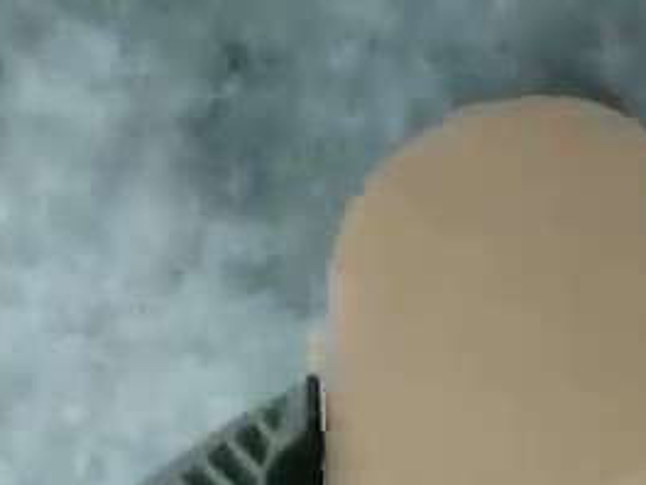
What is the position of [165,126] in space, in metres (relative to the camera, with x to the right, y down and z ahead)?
(-0.018, -0.013, 0.130)

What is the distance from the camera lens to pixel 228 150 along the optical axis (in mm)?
131

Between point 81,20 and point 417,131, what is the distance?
39 mm

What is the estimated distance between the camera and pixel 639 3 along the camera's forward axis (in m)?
0.119

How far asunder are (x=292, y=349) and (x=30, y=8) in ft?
0.175

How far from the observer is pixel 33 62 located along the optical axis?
0.414 ft

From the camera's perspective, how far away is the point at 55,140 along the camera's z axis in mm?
131

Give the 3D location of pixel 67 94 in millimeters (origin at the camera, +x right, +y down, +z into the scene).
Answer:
(-29, -17, 128)

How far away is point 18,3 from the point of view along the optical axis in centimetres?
12.3

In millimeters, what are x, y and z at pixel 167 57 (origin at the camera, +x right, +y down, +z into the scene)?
(-17, -21, 125)

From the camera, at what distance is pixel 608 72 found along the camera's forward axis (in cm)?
12.4

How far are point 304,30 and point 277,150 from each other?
0.015 m

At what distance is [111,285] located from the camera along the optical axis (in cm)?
14.1

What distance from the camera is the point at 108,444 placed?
0.506 feet

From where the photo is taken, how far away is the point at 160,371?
14.8 cm
